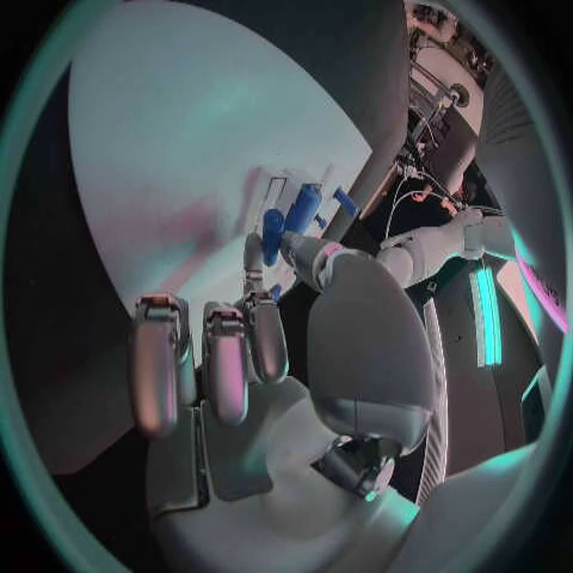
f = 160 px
Is it more than 12 inches from the camera to the spot at pixel (287, 164)? Format: JSON
=> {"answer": false}
Need to know the nearer one: the spot at pixel (297, 214) or the spot at pixel (343, 155). Format: JSON
=> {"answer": "spot at pixel (297, 214)"}
Give me the range from the camera to the spot at pixel (334, 186). Give it in inches. Format: JSON
=> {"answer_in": 9.2}
